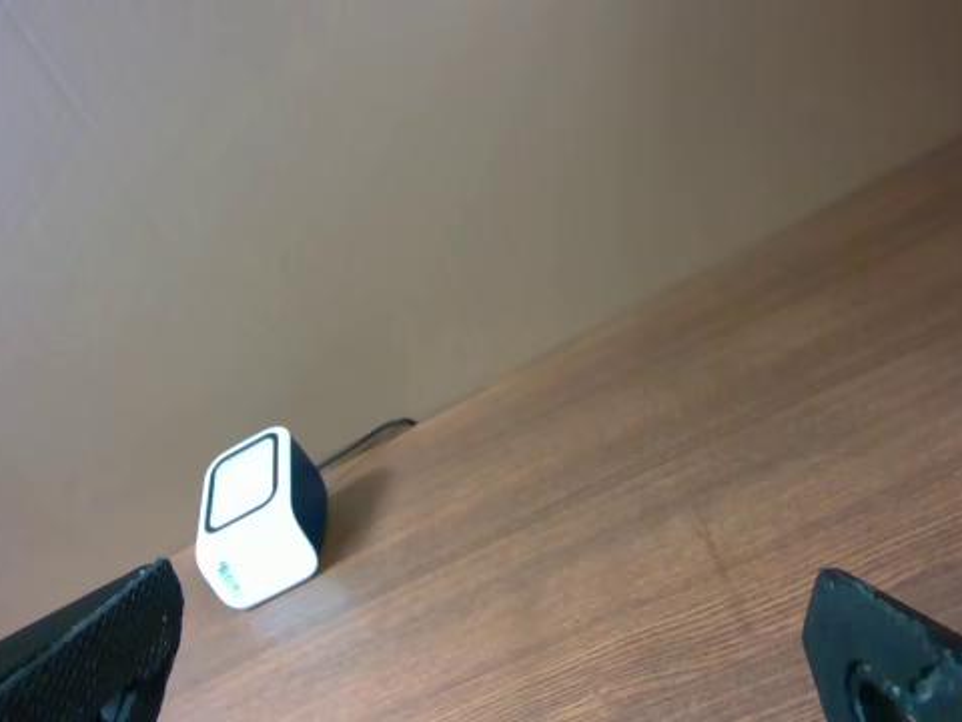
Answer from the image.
### What's the remaining forward stroke to the scanner seen at <261, 520>? [meters] Return JSON.
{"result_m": 0.323}

### Which way should the end effector shift to line up with the scanner seen at <261, 520>, left or right? Return JSON.
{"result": "left"}

